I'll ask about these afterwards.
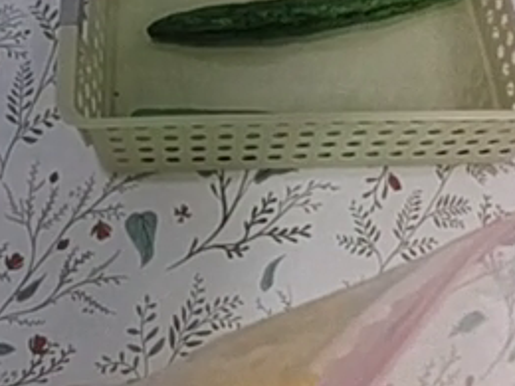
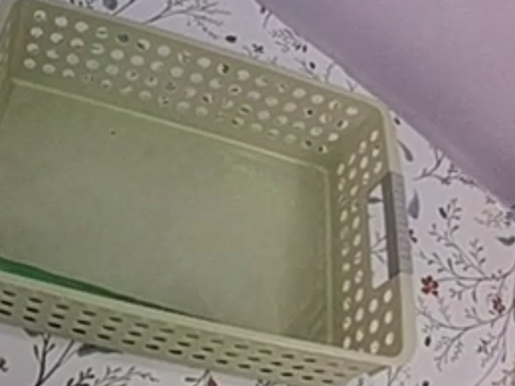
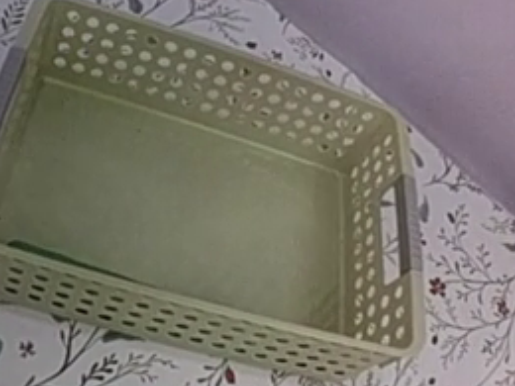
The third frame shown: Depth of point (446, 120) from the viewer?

28.3 inches.

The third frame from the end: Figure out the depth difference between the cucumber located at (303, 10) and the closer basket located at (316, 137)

2.3 inches.

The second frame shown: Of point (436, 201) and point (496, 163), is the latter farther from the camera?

Yep.

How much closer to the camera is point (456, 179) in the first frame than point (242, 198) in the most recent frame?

3.6 inches.

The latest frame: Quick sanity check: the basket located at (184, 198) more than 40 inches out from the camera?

Nope.

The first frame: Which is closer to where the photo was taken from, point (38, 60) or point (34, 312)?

Point (34, 312).

